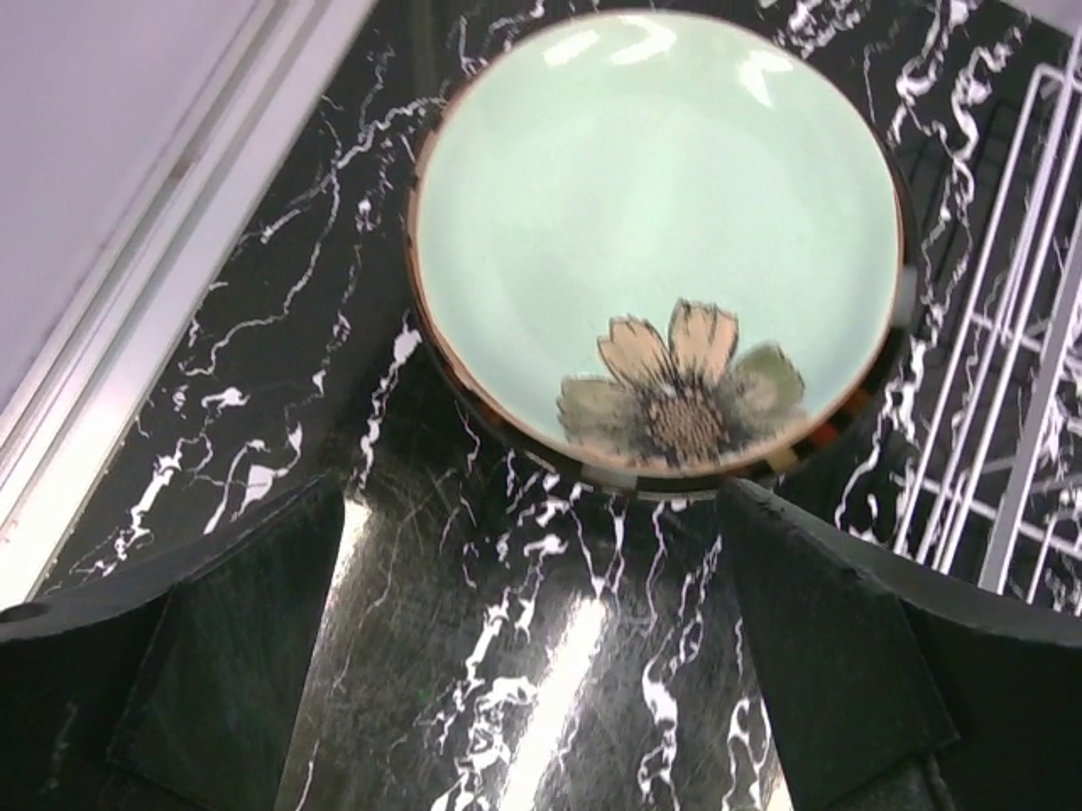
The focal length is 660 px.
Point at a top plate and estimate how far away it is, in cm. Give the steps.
Location: (655, 228)
Edges: (417, 189), (894, 297)
Apparent size = sqrt((894 - 417)^2 + (297 - 189)^2) = 489 px
Actual size: about 20.1 cm
Depth = focal length * actual size / apparent size = 660 * 20.1 / 489 = 27.1 cm
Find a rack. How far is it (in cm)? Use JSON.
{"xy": [1008, 499], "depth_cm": 39.8}
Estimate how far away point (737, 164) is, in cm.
29.6
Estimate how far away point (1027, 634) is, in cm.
6.3
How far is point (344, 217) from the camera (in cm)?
37.6
